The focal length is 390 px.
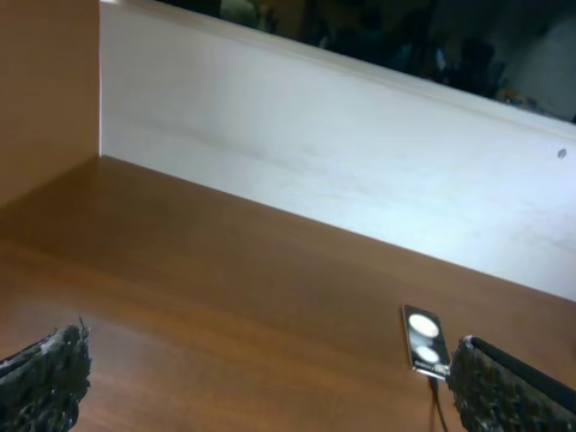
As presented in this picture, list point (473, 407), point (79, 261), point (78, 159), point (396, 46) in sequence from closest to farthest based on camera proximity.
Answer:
point (473, 407), point (79, 261), point (396, 46), point (78, 159)

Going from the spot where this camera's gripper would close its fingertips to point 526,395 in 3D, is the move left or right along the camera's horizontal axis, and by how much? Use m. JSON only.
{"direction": "right", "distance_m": 0.048}

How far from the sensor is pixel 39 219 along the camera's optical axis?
69.4cm

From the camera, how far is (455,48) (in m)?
0.810

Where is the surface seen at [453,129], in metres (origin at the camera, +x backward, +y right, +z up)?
(-0.863, 0.362, 0.191)

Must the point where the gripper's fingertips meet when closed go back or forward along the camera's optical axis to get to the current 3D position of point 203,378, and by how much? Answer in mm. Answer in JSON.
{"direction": "forward", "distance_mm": 411}

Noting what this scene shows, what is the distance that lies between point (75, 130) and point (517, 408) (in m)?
0.973

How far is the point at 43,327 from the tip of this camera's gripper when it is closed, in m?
0.529

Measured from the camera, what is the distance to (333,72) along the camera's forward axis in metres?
0.844

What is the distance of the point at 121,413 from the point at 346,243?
2.043 ft

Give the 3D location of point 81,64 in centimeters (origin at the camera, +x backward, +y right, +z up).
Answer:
(-82.0, -44.5, 32.7)

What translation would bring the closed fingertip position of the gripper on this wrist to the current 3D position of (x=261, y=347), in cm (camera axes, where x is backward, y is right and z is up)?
(-48.3, -3.7, -16.1)

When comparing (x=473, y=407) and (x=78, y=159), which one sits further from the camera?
(x=78, y=159)

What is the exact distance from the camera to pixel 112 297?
58.1 centimetres

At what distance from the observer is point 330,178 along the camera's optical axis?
3.101ft

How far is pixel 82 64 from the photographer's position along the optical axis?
0.825m

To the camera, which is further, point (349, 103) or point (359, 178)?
point (359, 178)

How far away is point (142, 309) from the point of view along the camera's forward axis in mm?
579

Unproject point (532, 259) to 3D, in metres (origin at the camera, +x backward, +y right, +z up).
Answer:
(-0.970, 0.602, -0.108)

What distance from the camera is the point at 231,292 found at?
26.29 inches

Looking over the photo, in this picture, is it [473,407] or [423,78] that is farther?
[423,78]

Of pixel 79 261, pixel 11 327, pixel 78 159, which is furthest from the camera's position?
pixel 78 159

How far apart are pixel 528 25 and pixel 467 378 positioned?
0.916 metres

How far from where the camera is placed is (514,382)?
76 mm

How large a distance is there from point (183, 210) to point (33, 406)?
81.0 centimetres

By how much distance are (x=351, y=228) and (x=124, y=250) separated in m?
0.547

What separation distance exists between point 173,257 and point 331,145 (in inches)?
17.43
